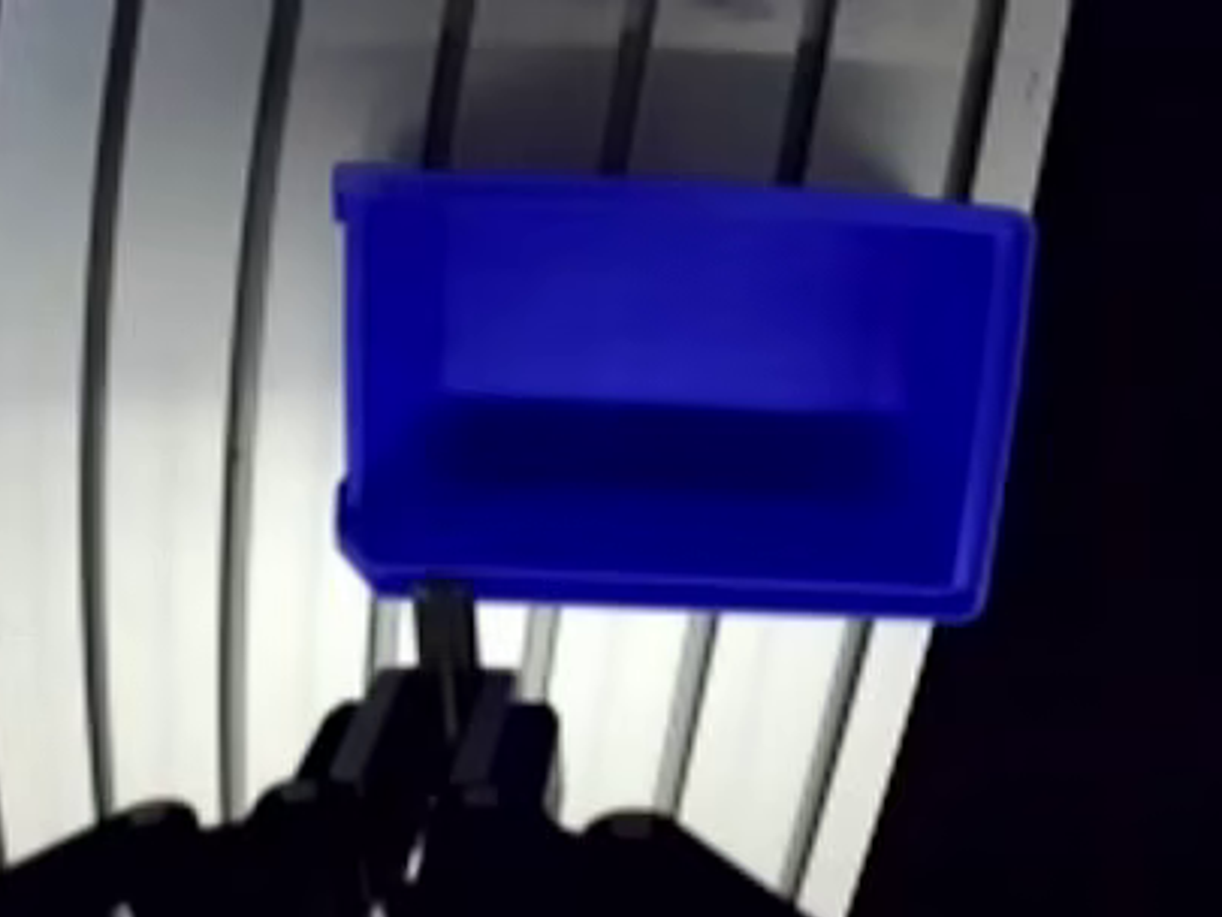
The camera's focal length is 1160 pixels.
1. How long do you think the blue bin @ (683, 372) is, in m? No need to be exact. Number only.
0.17
2. Checking: how far is the blue bin @ (683, 372) from my camera right now, in m? No need to be exact. Number only.
0.33
